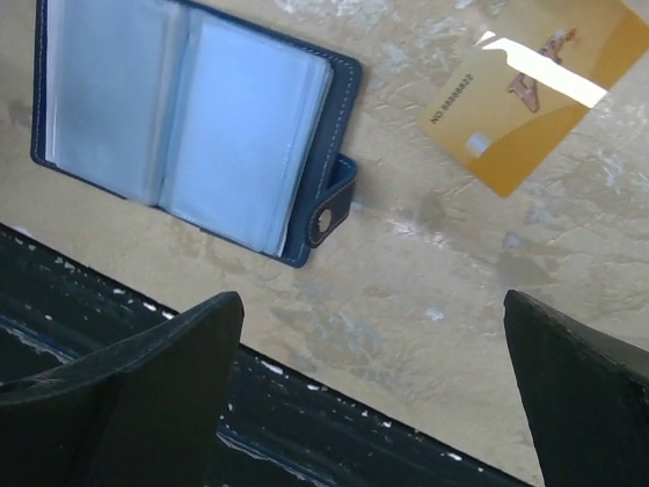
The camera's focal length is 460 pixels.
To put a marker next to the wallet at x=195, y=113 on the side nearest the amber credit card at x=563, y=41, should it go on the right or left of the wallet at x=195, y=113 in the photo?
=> right
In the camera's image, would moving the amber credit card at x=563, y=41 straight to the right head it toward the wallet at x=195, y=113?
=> no
